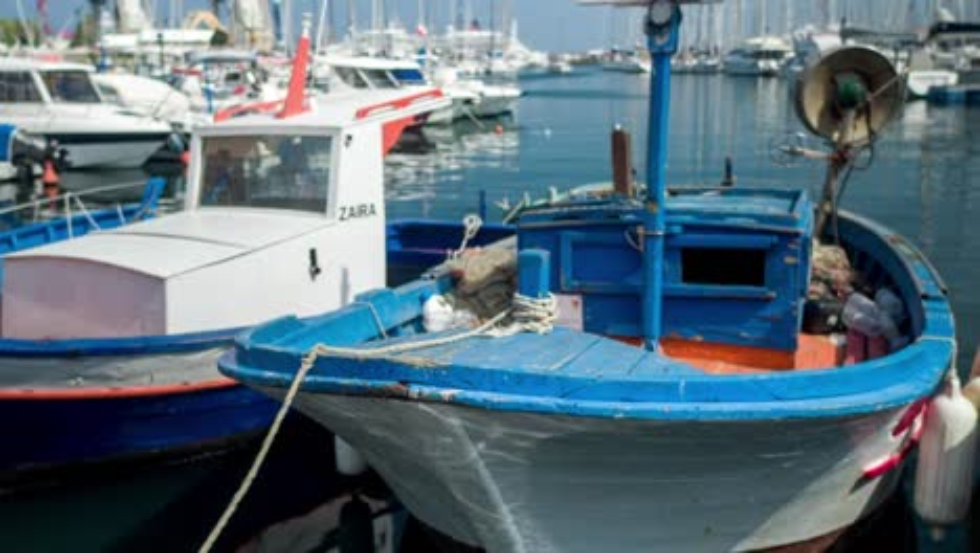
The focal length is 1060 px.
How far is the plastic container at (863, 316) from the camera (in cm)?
719.5
